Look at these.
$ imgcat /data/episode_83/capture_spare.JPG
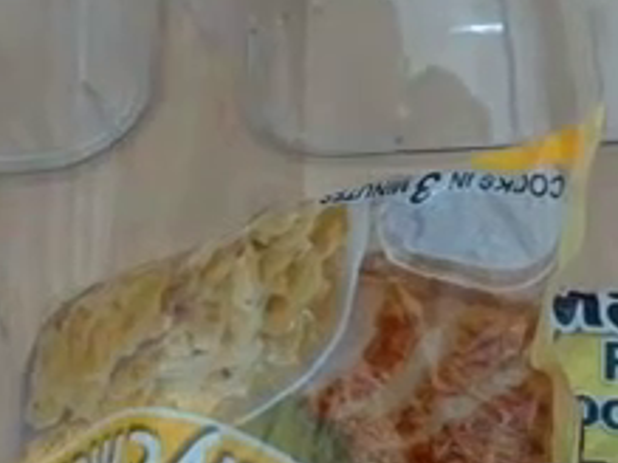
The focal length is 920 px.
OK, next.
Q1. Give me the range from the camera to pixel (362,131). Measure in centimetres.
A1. 24.3 cm.

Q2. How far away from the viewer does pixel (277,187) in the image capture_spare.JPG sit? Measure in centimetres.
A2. 23.8 cm.

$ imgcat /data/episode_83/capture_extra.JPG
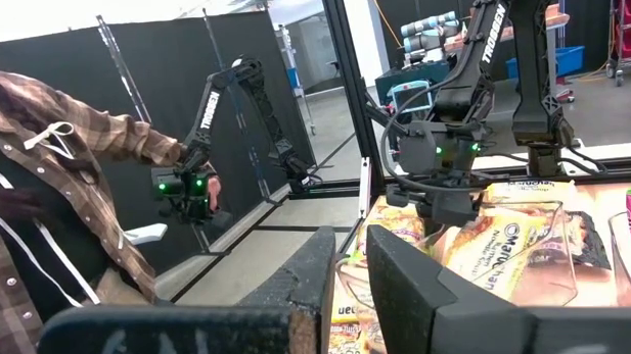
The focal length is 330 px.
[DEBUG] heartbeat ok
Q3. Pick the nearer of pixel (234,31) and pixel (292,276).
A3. Pixel (292,276).

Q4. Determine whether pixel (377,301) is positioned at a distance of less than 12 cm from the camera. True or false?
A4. True.

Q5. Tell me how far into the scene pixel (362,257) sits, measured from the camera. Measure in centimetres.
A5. 62.0 cm.

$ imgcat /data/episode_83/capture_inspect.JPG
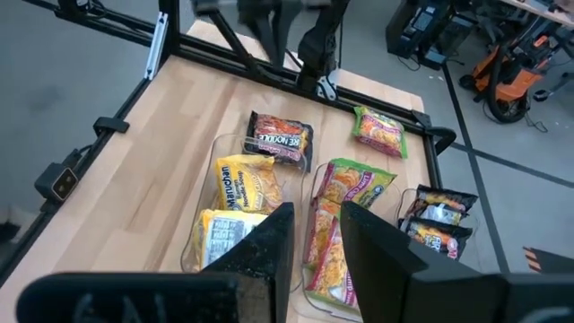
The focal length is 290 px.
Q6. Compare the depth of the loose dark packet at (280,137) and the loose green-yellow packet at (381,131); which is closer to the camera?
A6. The loose dark packet.

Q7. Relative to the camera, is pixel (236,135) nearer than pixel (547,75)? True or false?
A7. True.

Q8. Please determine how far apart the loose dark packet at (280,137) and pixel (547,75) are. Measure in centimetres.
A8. 425.3 cm.

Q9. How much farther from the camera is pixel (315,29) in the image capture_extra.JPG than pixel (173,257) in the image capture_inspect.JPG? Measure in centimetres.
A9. 410.1 cm.

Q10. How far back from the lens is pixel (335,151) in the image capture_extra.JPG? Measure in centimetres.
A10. 387.9 cm.

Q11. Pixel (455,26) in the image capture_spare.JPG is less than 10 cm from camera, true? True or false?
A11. False.

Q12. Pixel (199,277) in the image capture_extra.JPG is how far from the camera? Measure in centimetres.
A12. 219.9 cm.

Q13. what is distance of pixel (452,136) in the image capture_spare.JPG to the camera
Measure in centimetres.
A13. 23.8 cm.

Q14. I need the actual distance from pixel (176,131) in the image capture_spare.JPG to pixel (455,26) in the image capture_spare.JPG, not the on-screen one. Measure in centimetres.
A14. 8.1 cm.

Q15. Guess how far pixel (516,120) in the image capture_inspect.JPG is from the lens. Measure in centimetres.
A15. 266.8 cm.

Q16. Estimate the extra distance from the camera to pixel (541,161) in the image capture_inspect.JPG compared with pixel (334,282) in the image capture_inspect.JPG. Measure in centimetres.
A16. 197.7 cm.

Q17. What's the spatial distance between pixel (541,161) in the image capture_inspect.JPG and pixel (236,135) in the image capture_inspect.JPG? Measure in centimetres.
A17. 290.5 cm.

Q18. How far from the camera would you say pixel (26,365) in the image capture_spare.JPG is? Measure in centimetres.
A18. 22.2 cm.

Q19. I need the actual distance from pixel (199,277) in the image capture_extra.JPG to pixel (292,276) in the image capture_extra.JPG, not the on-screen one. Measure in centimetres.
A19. 235.7 cm.

